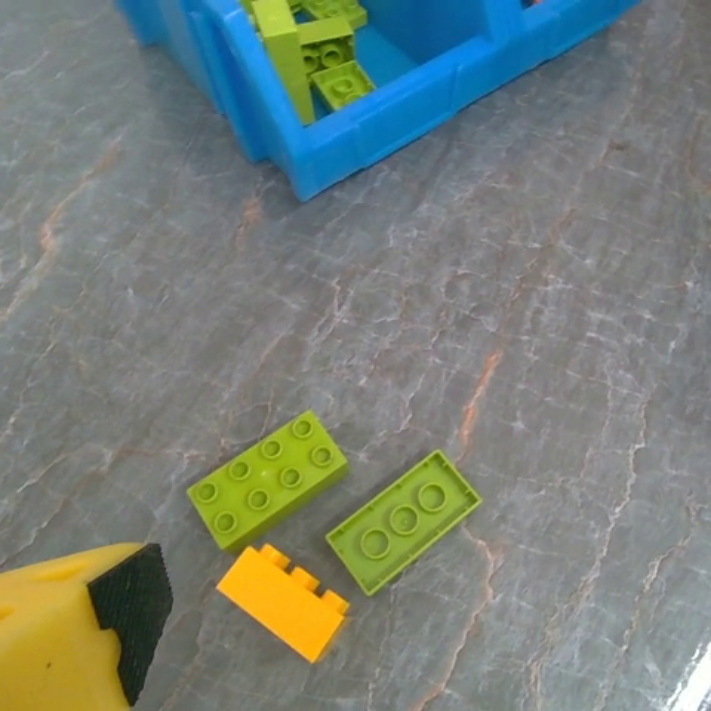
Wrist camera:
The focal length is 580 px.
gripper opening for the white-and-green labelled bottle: No white-and-green labelled bottle visible
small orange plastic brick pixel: <283, 600>
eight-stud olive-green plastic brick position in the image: <268, 477>
